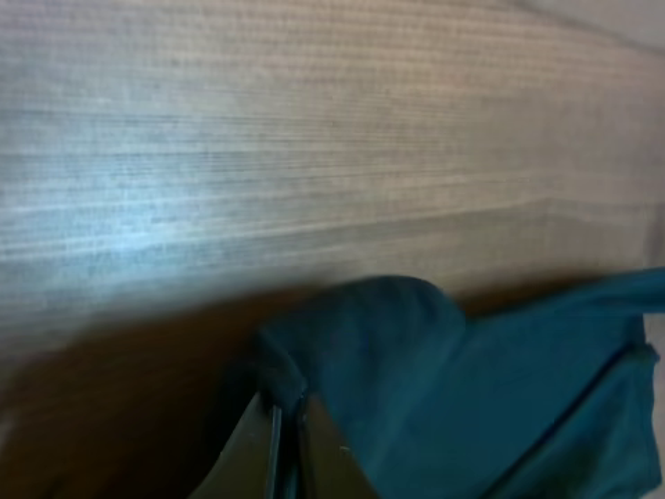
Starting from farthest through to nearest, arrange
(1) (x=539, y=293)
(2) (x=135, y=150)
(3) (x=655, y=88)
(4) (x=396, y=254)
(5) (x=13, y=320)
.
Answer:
1. (3) (x=655, y=88)
2. (1) (x=539, y=293)
3. (4) (x=396, y=254)
4. (2) (x=135, y=150)
5. (5) (x=13, y=320)

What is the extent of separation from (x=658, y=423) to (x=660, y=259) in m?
0.19

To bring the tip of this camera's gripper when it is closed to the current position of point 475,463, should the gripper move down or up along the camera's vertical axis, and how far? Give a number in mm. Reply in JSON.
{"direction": "down", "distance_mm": 124}

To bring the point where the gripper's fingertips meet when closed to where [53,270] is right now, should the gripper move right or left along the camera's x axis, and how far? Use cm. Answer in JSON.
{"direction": "left", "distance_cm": 10.2}

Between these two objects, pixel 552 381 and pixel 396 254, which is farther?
pixel 552 381

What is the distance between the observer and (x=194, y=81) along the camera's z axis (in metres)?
0.21

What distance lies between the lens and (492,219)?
351 millimetres

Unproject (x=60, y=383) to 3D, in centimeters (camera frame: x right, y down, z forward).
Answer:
(-11.1, 5.5, 17.2)

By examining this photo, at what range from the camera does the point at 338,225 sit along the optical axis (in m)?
0.26

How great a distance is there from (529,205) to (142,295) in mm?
314

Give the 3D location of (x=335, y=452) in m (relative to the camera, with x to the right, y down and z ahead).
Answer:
(0.000, 0.030, 0.066)

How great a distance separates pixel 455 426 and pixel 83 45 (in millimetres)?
320

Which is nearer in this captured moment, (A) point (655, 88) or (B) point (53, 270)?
(B) point (53, 270)

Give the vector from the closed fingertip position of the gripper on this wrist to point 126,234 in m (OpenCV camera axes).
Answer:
(-0.079, -0.040, 0.094)

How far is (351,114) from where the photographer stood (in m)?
0.27

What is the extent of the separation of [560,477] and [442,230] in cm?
25.9

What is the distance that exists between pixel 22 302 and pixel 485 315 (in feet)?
0.97

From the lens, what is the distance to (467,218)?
332 millimetres

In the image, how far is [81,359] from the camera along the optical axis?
0.18 metres

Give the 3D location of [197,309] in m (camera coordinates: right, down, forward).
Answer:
(-0.064, 0.029, 0.209)

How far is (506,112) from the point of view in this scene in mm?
361

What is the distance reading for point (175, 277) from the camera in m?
0.20

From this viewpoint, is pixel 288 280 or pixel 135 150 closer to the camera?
pixel 135 150

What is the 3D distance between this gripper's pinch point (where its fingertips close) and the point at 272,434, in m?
0.02

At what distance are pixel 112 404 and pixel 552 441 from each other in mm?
360

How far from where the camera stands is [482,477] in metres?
0.35

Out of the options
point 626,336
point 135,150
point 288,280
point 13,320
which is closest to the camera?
point 13,320
